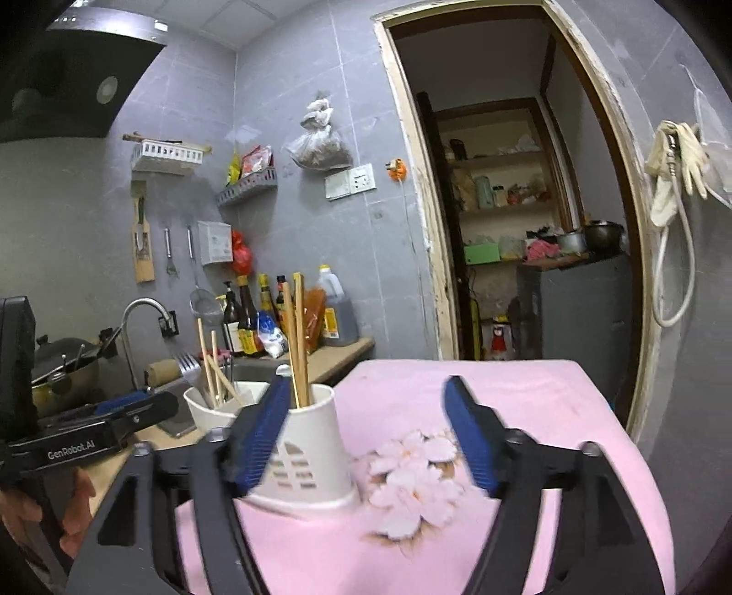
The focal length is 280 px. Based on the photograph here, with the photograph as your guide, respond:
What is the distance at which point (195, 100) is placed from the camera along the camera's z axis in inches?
31.49

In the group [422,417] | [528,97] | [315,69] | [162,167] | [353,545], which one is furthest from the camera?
[528,97]

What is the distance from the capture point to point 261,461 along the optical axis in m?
0.078

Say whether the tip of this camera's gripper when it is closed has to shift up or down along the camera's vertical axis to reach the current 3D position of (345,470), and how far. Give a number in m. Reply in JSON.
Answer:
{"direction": "down", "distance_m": 0.114}

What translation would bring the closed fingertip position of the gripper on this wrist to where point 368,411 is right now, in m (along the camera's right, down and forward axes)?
(0.007, 0.130, 0.296)

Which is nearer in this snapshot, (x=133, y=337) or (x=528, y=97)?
(x=133, y=337)

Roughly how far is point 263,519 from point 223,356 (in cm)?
76.3

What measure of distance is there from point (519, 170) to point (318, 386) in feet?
7.063

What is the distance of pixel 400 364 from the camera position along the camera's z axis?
0.586 meters

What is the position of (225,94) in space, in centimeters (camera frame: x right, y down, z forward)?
(-66.0, -101.6, 94.7)

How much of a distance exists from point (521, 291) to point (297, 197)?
1.195 m

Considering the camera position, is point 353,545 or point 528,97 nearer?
point 353,545

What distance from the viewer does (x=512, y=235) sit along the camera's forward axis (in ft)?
5.879

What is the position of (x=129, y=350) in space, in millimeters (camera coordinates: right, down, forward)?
(-601, 115, 534)

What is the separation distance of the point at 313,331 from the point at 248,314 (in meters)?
0.226

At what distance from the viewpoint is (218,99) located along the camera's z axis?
0.913 meters

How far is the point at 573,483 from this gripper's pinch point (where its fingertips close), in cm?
9.9

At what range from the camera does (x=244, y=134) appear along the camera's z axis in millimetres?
992

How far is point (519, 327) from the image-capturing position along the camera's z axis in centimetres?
148.7

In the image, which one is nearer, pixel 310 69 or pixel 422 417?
pixel 422 417

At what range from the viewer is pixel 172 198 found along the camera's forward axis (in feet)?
2.558

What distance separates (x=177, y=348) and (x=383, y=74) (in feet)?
3.785

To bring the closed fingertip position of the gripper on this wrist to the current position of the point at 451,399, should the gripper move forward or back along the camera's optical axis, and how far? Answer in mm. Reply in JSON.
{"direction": "back", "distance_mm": 28}

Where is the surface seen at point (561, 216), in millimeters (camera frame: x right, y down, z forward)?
(1358, -610, 1507)

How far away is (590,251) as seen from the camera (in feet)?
3.102

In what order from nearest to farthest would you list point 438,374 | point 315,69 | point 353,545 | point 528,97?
point 353,545
point 438,374
point 315,69
point 528,97

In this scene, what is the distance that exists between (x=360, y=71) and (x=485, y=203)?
4.513 feet
